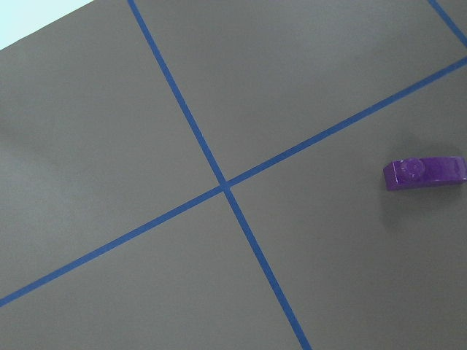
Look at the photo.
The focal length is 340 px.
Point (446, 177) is 0.04 m above the work surface.
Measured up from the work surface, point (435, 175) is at 0.04 m.
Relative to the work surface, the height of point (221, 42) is 0.00 m.
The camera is 0.46 m above the work surface.
